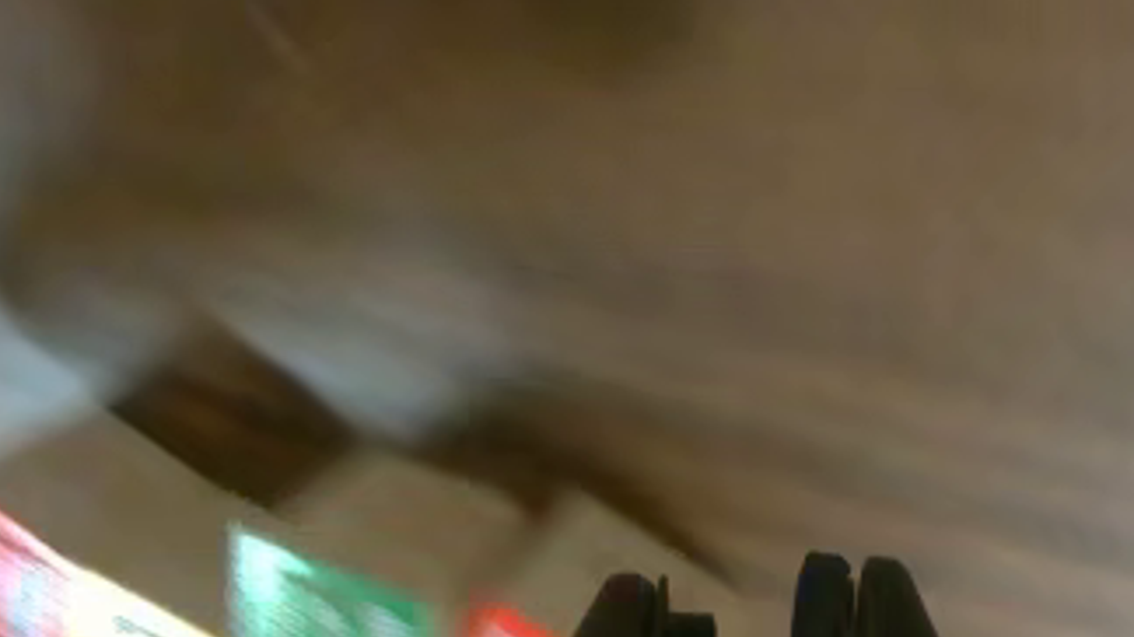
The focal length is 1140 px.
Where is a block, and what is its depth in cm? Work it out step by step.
Position in the image: (362, 568)
Edges: (236, 541), (445, 632)
Size in pixels = √((445 − 236)² + (632 − 541)²) = 228 px
Physical size ≈ 3.3 cm
Depth = focal length × physical size / size in pixels = 1140 × 3.3 / 228 = 16.5 cm
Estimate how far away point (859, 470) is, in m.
0.159
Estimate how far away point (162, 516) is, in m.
0.185
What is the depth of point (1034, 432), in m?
0.150
